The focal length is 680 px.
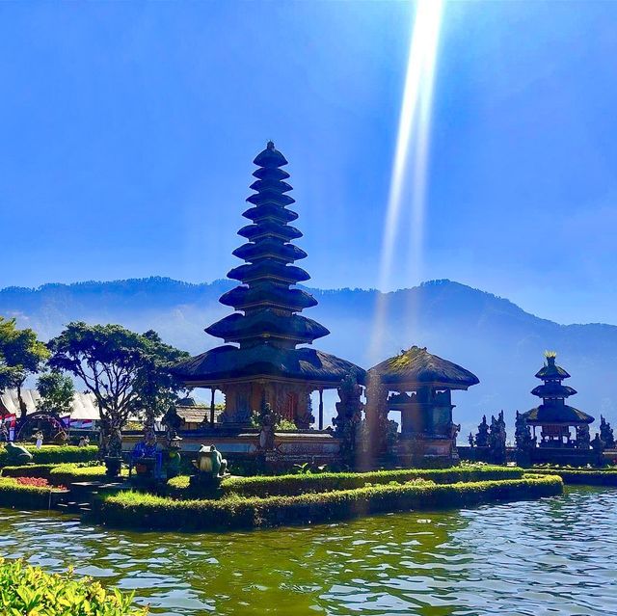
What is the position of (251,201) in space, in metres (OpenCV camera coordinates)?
(-4.08, -7.55, 48.59)

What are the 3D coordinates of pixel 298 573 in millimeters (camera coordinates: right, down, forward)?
(-209, 5484, 14117)

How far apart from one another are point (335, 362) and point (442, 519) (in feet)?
66.3

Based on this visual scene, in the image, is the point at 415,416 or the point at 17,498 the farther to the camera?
the point at 415,416

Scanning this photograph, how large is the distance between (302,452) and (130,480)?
933 centimetres

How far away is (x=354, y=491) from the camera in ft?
79.5

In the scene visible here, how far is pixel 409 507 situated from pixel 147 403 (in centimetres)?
4375

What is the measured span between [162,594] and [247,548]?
16.7 feet

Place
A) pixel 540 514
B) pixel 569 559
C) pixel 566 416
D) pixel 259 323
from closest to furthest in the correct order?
pixel 569 559 < pixel 540 514 < pixel 259 323 < pixel 566 416

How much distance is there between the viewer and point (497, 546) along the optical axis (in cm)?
1816

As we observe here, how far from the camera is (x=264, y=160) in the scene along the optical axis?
4831cm

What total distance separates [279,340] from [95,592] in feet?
119

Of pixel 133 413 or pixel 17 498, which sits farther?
pixel 133 413

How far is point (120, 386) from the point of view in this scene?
209ft

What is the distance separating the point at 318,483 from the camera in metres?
25.6

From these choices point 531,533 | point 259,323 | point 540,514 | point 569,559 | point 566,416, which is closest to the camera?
point 569,559

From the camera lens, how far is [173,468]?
26625mm

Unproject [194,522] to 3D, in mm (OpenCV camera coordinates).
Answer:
(-3330, 6238, 19891)

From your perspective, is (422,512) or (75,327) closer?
(422,512)

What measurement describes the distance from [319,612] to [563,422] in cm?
5204

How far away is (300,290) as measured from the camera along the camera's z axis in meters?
46.3

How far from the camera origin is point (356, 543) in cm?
1809

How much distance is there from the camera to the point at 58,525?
68.7 feet
